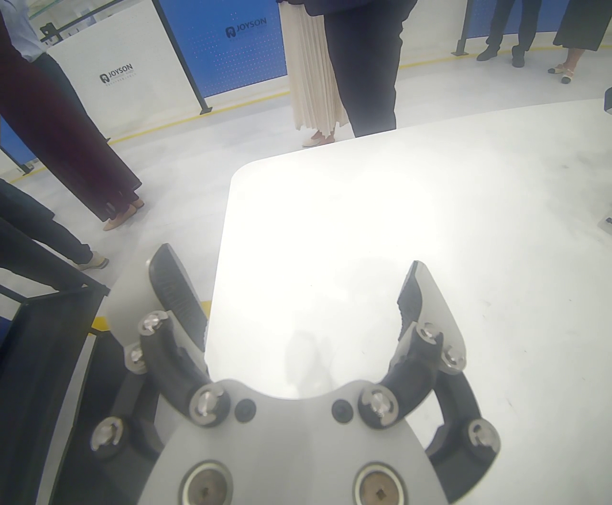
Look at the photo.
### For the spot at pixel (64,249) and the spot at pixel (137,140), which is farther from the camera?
The spot at pixel (137,140) is further away.

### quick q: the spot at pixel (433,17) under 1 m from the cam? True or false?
false

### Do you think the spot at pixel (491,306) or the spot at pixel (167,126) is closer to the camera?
The spot at pixel (491,306) is nearer the lens.

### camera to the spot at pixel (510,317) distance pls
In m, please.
That's 0.21 m.

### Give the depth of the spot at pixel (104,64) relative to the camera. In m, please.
I'd estimate 2.18 m.

